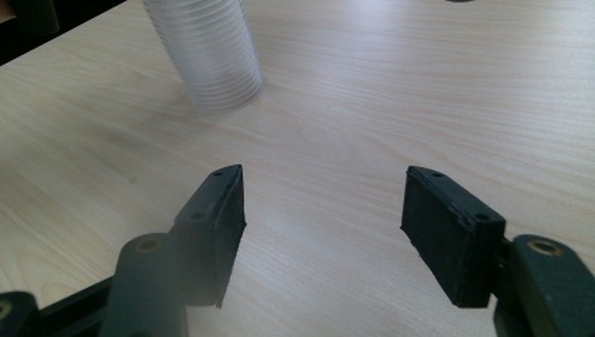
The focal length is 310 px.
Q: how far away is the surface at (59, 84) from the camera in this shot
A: ~36.7 cm.
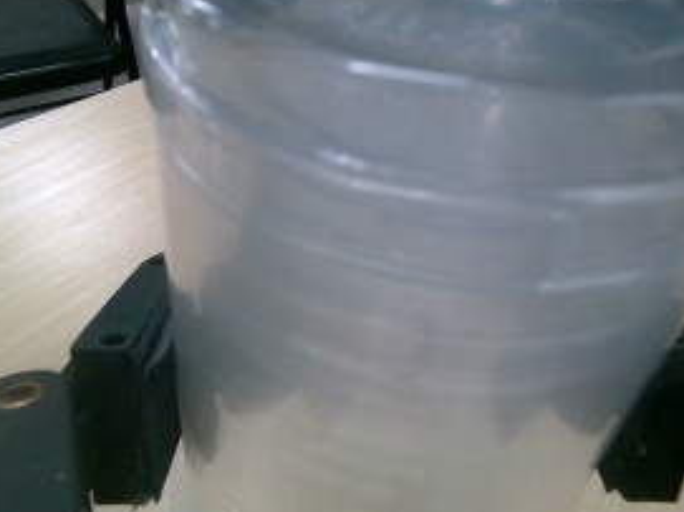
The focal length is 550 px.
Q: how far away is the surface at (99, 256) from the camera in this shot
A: ~27.1 cm.
